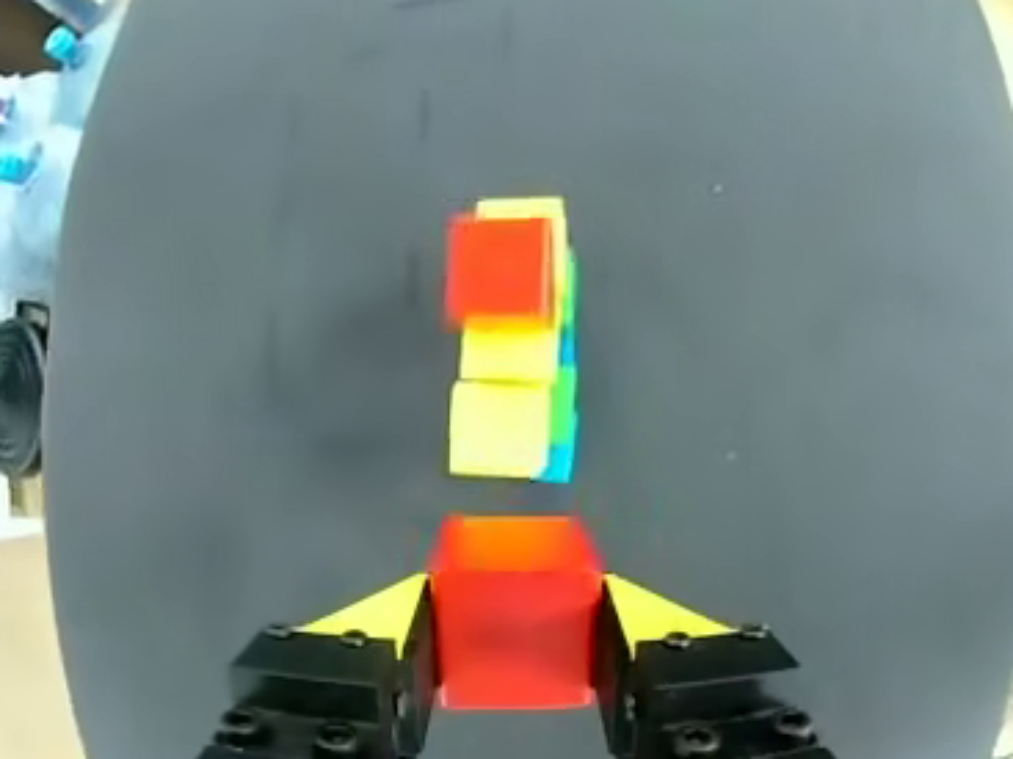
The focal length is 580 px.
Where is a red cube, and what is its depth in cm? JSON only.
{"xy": [500, 255], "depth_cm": 16.7}
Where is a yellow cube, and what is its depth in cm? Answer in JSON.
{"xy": [495, 420], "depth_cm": 19.4}
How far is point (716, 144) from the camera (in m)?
0.279
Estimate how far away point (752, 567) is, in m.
0.260
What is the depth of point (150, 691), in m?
0.297
